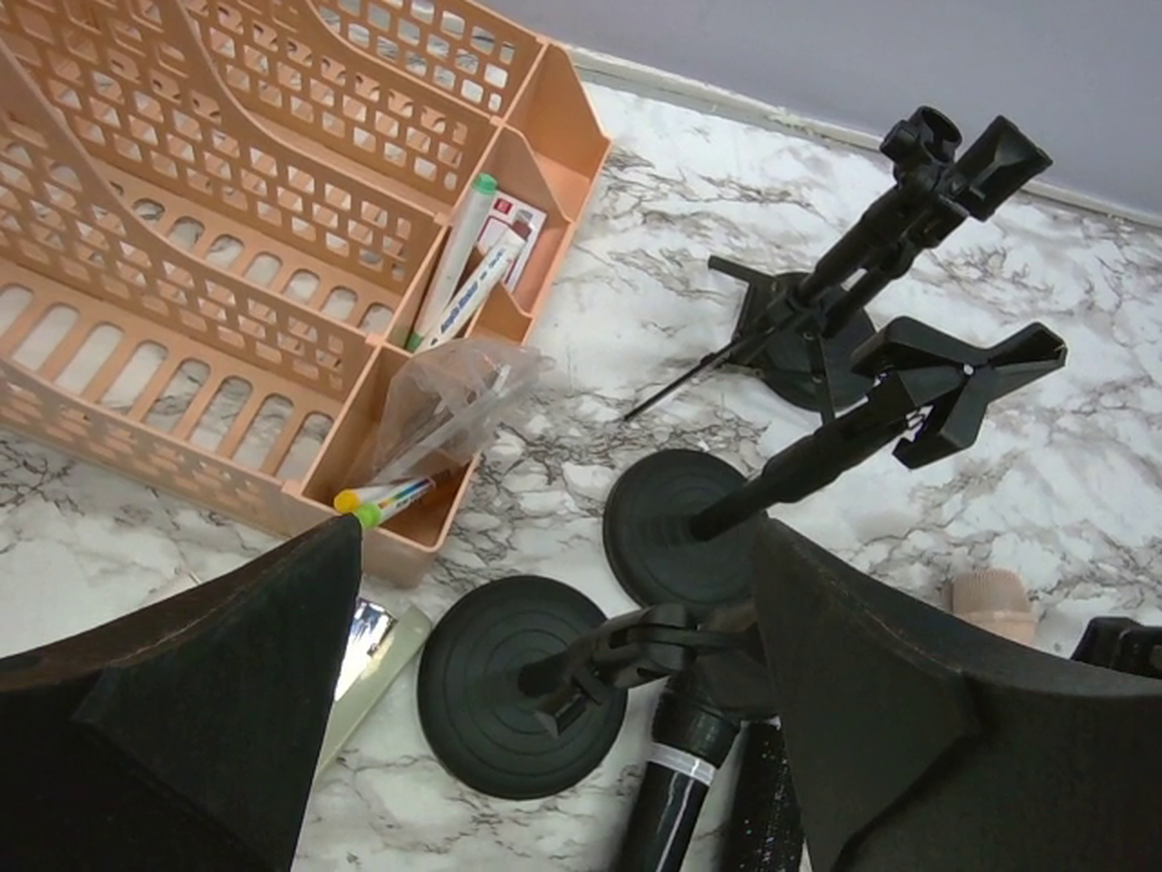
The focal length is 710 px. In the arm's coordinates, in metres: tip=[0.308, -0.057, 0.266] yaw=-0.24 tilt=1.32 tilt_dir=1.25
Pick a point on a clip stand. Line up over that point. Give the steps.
Clip stand: pixel (683, 513)
Spot straight below the gripper: (427, 674)
Error right in the picture ≈ 0.142 m
Error up in the picture ≈ 0.098 m
Picture right, in the arm's axes = (cos(yaw), sin(yaw)) = (cos(-0.24), sin(-0.24)) = (0.971, -0.238)
Picture up, in the arm's axes = (-sin(yaw), cos(yaw)) = (0.238, 0.971)
Move = error right · picture right + error up · picture up = 0.142 · (0.971, -0.238) + 0.098 · (0.238, 0.971) = (0.161, 0.061) m
Target = tip + move = (0.308, -0.057) + (0.161, 0.061) = (0.469, 0.004) m
Distance to move = √(0.161² + 0.061²) = 0.172 m
Lined up to begin with (within 0.02 m)? 0.172 ≥ 0.02, so no
